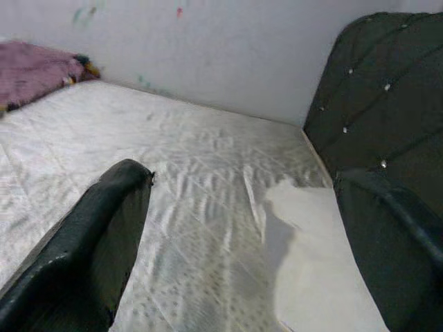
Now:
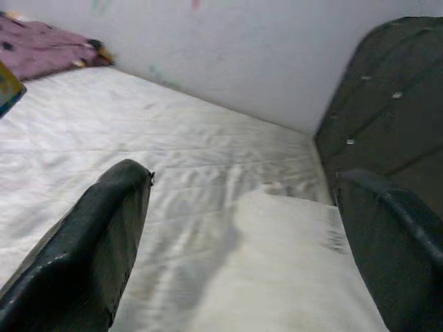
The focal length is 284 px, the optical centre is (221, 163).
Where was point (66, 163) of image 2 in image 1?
hidden
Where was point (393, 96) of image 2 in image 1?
[382, 88]
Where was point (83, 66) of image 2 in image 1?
[72, 82]
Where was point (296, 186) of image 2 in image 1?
[303, 176]
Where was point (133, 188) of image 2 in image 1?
on the gripper
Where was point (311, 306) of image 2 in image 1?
hidden
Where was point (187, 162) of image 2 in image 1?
[204, 166]
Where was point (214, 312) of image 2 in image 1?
[295, 293]
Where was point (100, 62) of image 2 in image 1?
[87, 77]
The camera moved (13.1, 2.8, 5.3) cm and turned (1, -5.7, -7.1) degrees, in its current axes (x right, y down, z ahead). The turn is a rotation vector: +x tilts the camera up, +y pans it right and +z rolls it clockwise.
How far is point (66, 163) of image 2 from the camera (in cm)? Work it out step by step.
In image 1: hidden, so can't triangulate
Depth: about 66.5 cm
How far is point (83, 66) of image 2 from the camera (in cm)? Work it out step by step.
In image 1: (72, 82)
Lens distortion: small
With the camera's turn undone = (72, 82) rotated by (-1, 5.7, 7.1) degrees = (117, 75)
Disparity in x = 117 - 83 = 34 px
Pixels from centre = 117 - 221 = -104 px
Depth = (focal length * move right - pixels from centre * move ahead) / disparity = (284 * 13.1 - (-104) * 5.3) / 34 = (3720.4 - (-551.2)) / 34 = 4271.6 / 34 = 125.6 cm
